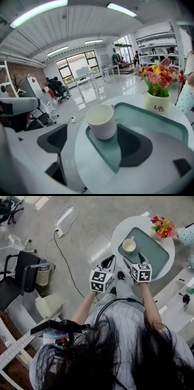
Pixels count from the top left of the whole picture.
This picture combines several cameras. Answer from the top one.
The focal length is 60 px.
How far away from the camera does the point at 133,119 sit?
20.6cm

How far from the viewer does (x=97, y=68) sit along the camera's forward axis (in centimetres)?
494.5

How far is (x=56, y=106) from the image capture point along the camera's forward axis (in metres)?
2.163

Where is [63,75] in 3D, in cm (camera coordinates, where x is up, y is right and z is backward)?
(174.1, -265.2, -389.0)

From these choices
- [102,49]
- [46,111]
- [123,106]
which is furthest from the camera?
[102,49]

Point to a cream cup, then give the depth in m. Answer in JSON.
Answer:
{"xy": [101, 121], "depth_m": 0.135}

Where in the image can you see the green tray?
(157, 119)

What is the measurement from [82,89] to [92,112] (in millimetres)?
3142

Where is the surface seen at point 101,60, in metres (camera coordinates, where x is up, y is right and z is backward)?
(2.999, 0.441, -4.255)

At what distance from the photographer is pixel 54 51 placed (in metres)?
1.937

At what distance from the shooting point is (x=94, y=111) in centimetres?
17.2

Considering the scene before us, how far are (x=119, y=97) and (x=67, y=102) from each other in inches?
88.53

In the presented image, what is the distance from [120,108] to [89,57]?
5352mm

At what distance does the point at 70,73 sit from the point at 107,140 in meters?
4.918

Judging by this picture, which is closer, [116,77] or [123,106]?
[123,106]

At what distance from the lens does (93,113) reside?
0.539 feet

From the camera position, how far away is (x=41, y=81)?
100.41 inches

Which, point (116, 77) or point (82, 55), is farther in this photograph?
point (82, 55)
